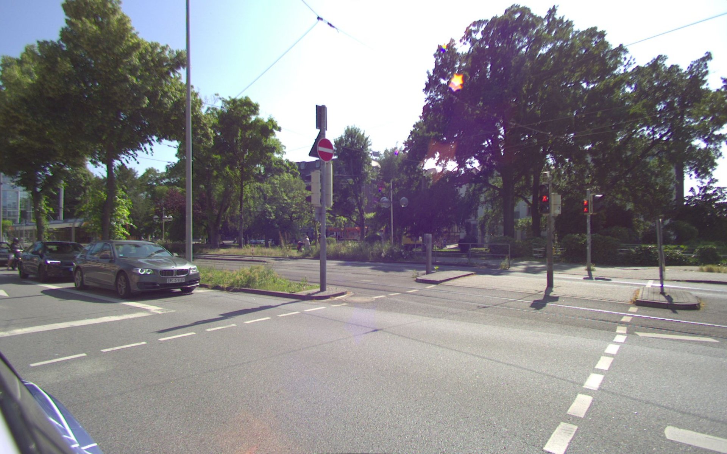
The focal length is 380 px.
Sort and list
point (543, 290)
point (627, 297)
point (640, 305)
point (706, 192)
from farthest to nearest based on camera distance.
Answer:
point (706, 192)
point (543, 290)
point (627, 297)
point (640, 305)

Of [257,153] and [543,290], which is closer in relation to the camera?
[543,290]

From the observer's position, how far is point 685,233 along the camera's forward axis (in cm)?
2433

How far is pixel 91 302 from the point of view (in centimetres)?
851

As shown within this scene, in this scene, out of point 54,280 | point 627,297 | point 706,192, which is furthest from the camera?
point 706,192

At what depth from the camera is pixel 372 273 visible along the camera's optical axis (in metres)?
15.5

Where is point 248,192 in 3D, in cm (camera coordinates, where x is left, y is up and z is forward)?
(1158, 345, 3997)

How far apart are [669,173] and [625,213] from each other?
10000 millimetres

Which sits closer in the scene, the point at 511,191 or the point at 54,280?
the point at 54,280

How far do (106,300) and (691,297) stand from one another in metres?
12.9

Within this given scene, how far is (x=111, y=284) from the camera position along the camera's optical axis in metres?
9.85

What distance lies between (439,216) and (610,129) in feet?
39.5

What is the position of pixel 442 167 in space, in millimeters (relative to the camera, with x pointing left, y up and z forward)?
(-9727, 6517, 43361)

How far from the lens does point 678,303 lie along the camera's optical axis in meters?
7.50

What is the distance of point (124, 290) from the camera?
30.7 feet

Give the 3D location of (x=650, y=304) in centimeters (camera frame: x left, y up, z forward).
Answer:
(-600, -158, 776)

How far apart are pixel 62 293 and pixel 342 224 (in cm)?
6320

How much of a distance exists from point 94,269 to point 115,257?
125cm

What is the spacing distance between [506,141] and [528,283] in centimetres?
2281

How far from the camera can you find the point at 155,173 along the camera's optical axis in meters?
72.5

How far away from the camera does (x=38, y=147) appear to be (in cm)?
2206

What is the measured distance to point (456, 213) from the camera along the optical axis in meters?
29.6

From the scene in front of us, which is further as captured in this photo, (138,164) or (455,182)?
(455,182)
